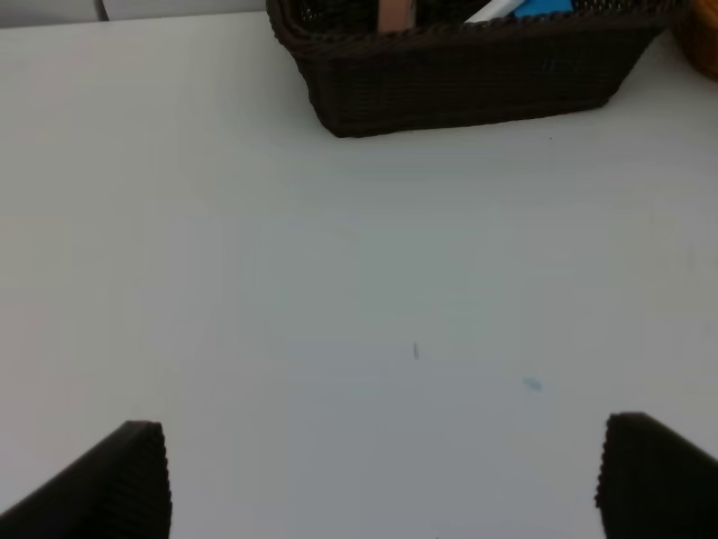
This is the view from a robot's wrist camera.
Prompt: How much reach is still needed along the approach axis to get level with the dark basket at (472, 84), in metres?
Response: 0.333 m

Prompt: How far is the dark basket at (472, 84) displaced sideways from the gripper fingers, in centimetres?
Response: right 6.5 cm

